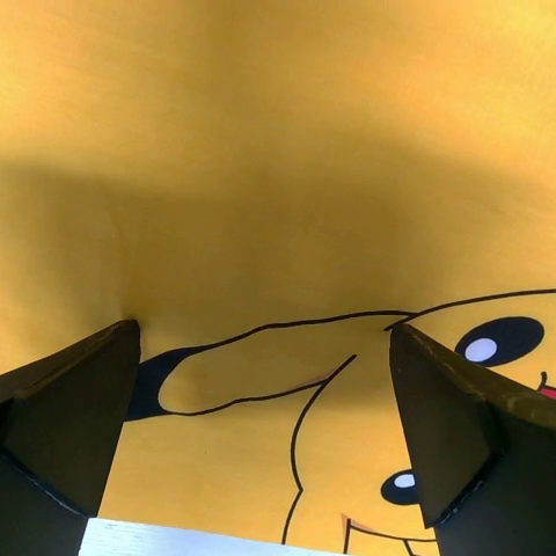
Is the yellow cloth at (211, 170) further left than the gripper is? Yes
